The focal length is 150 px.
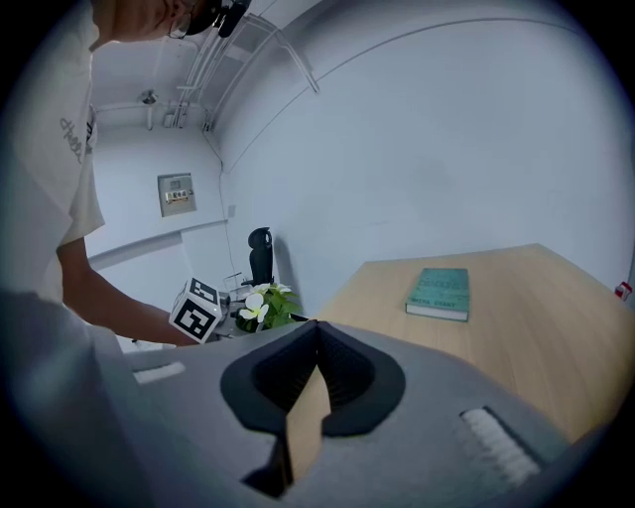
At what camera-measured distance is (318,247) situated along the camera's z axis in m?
1.167

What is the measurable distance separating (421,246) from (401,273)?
26.0cm

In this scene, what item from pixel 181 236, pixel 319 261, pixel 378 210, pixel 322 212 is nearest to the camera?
pixel 378 210

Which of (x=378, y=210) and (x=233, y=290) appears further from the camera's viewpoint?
(x=233, y=290)

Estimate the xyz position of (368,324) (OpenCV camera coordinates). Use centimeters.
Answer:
(13.3, 20.3, 37.5)

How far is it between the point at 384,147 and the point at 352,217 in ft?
1.488

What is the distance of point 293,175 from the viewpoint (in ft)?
3.619

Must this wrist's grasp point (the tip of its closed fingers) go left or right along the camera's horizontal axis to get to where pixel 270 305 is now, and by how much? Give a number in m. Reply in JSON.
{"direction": "left", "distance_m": 0.078}

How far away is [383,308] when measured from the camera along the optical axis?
426 millimetres

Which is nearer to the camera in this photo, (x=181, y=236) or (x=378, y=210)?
(x=378, y=210)

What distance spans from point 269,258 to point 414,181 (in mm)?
1221

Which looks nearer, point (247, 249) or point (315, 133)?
point (315, 133)

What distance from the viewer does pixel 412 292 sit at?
0.402 m

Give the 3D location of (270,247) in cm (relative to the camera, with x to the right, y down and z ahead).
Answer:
(-44.2, -2.9, 130.9)

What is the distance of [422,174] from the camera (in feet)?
2.051

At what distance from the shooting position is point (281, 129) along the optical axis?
103.3 cm

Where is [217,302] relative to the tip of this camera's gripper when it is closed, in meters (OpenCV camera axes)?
(-0.157, 0.030, 0.102)

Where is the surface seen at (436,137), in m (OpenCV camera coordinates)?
(0.571, -0.557, 0.521)

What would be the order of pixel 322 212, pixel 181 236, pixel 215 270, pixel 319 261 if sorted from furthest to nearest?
pixel 215 270
pixel 181 236
pixel 319 261
pixel 322 212

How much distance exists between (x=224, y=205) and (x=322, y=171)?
5.142 ft

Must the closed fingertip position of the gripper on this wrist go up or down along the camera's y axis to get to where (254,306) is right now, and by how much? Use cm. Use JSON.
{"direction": "down", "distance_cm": 4.3}

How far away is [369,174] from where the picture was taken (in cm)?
78.7

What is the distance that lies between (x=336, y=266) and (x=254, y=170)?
1.255m

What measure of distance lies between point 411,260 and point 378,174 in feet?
1.658

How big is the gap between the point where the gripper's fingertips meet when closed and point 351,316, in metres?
0.376

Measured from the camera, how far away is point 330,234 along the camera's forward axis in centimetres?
106.8

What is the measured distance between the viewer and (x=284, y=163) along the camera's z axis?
111.9 cm
